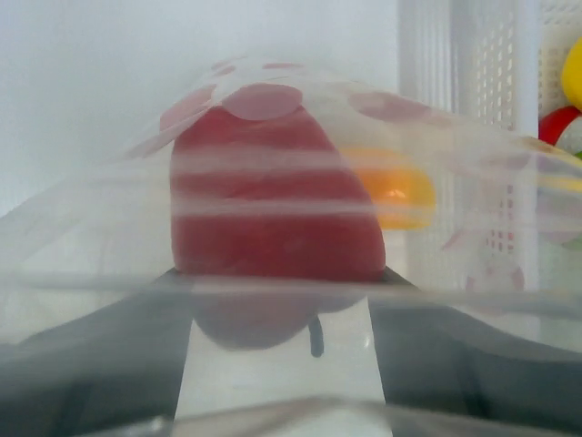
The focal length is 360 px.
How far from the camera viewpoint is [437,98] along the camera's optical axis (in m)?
0.31

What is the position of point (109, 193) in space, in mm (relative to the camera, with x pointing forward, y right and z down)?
(304, -155, -24)

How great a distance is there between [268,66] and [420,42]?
5.33 inches

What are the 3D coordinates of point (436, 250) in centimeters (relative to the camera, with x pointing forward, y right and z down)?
(30.7, 12.5, 2.5)

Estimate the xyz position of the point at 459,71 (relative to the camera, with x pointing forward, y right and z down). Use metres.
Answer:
(0.314, 0.150, -0.134)

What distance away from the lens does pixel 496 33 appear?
249mm

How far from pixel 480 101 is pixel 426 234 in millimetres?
118

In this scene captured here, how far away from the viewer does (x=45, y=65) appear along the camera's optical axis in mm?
269

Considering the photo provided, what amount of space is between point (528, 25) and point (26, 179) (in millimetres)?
360

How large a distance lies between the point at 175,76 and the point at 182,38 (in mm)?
31

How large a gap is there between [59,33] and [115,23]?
0.04 m

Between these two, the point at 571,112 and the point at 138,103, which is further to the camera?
the point at 571,112

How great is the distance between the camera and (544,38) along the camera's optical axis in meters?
0.31

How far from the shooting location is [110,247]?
1.000 feet

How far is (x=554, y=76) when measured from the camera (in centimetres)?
31.3

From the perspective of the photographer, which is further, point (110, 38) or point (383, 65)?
point (383, 65)

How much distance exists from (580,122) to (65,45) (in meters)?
0.43

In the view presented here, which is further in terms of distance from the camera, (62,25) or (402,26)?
(402,26)

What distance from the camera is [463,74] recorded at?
1.033 ft

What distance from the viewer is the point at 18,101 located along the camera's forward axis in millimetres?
268

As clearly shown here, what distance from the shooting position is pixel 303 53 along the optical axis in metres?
0.29
